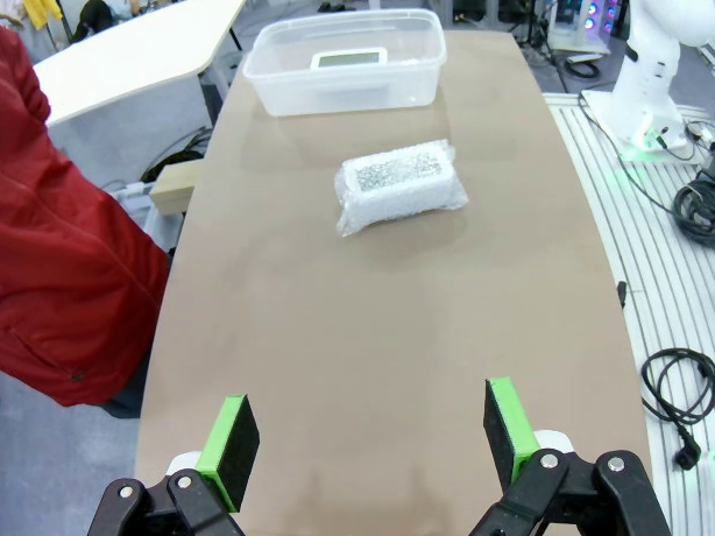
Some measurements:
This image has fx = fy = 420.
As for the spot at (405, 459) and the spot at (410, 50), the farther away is the spot at (410, 50).
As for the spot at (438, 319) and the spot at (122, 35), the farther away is the spot at (122, 35).
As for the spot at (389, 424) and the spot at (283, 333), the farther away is the spot at (283, 333).
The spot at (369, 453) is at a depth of 410 mm.
